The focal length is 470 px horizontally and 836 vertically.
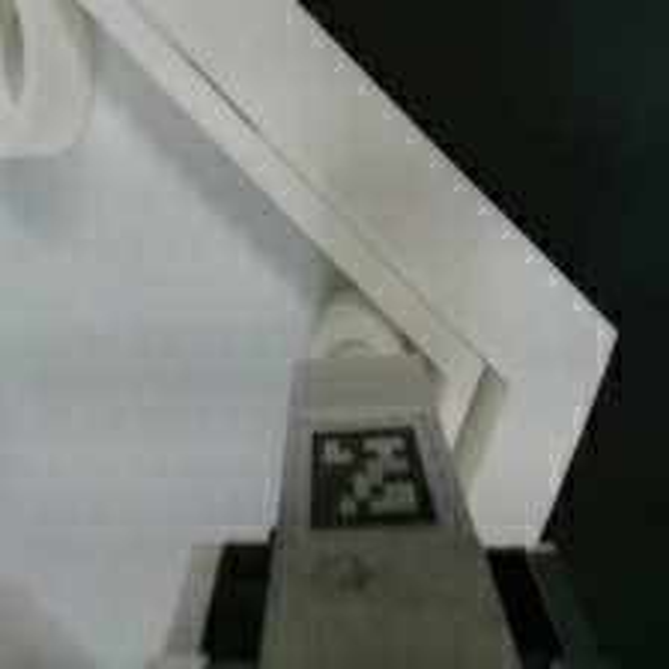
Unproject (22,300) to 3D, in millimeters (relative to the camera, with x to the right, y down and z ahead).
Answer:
(-107, -6, 159)

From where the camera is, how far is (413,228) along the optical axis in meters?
0.12

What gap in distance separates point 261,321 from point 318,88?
0.05 metres

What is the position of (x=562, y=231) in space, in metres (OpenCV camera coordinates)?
(0.067, -0.017, 0.142)

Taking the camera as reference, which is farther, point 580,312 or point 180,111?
point 180,111

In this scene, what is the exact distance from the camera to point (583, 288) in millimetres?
144

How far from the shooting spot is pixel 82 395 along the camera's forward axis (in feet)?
0.53

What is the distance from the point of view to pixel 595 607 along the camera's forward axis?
15.6 cm

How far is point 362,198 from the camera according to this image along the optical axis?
11.9 cm

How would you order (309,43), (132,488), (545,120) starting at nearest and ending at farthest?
(309,43) → (545,120) → (132,488)

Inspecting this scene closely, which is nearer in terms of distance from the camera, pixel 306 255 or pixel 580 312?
pixel 580 312

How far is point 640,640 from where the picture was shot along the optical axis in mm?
156

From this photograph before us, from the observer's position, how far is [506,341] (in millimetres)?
121

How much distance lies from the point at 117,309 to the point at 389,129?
0.10m

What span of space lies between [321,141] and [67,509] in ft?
0.40

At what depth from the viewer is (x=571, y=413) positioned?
122 mm

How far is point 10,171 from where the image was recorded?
15.4 cm

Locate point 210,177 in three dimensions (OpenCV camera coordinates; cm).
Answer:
(-4.0, -2.7, 14.8)

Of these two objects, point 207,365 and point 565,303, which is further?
point 207,365

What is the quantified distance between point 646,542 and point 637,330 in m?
0.04

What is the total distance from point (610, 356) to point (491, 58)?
63 millimetres

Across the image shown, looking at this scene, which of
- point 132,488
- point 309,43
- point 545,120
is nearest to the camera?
point 309,43

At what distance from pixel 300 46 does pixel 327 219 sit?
0.03 m
